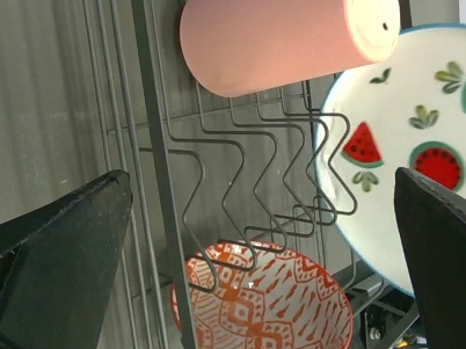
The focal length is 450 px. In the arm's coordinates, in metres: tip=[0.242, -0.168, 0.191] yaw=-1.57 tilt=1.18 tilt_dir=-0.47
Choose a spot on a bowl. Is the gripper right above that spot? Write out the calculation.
Bowl: at (272, 326)
Spot straight below the gripper: (45, 172)
Gap right in the image ≈ 0.137 m
Gap up in the image ≈ -0.108 m
Image right, in the arm's axes = (cos(yaw), sin(yaw)) = (cos(-1.57), sin(-1.57)) = (0.001, -1.000)
Image up, in the arm's axes = (-sin(yaw), cos(yaw)) = (1.000, 0.001)
Move = gap right * image right + gap up * image up = 0.137 * (0.001, -1.000) + (-0.108) * (1.000, 0.001) = (-0.108, -0.137) m
Target = tip + move = (0.242, -0.168) + (-0.108, -0.137) = (0.134, -0.305) m
Distance to move = sqrt((-0.108)^2 + (-0.137)^2) = 0.174 m
Lined up (within 0.02 m)? 0.174 >= 0.02, so no
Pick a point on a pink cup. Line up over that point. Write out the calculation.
Pink cup: at (260, 33)
Spot straight below the gripper: (45, 172)
Gap right in the image ≈ 0.096 m
Gap up in the image ≈ 0.089 m
Image right, in the arm's axes = (cos(yaw), sin(yaw)) = (cos(-1.57), sin(-1.57)) = (0.001, -1.000)
Image up, in the arm's axes = (-sin(yaw), cos(yaw)) = (1.000, 0.001)
Move = gap right * image right + gap up * image up = 0.096 * (0.001, -1.000) + 0.089 * (1.000, 0.001) = (0.089, -0.096) m
Target = tip + move = (0.242, -0.168) + (0.089, -0.096) = (0.331, -0.264) m
Distance to move = sqrt(0.089^2 + (-0.096)^2) = 0.131 m
Lined up already (within 0.02 m)? 0.131 >= 0.02, so no
